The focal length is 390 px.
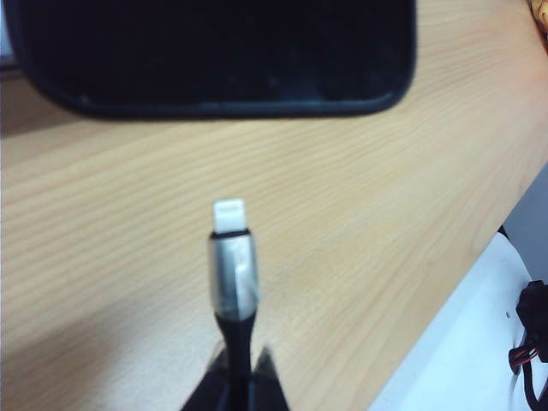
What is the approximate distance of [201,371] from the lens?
6.05 inches

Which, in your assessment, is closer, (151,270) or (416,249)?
(151,270)

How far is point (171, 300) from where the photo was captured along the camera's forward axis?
0.15 meters

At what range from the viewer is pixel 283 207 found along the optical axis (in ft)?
0.67

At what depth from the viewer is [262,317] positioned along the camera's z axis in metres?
0.18

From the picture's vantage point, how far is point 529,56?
590mm

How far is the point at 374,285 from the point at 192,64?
196 millimetres

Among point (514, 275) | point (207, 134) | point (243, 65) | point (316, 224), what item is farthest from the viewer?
point (514, 275)

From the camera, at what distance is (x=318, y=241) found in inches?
8.34

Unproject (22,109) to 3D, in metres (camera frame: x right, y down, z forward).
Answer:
(-0.091, -0.034, 0.138)

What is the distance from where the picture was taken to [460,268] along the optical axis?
299mm

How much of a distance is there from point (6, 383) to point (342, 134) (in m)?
0.21

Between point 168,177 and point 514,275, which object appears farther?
point 514,275

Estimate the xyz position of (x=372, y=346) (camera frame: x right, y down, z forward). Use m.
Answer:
(0.050, 0.078, 0.217)

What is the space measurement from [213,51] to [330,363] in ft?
0.56

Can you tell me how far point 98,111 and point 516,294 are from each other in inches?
15.32

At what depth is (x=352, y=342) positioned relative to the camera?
208 mm

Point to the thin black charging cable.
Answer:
[234, 282]
